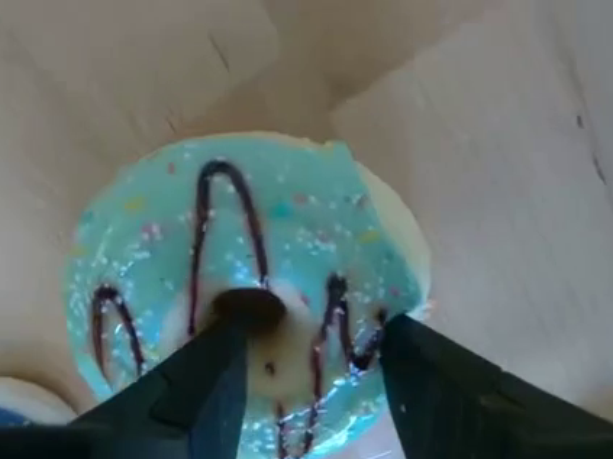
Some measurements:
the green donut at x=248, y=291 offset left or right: left by 1.7cm
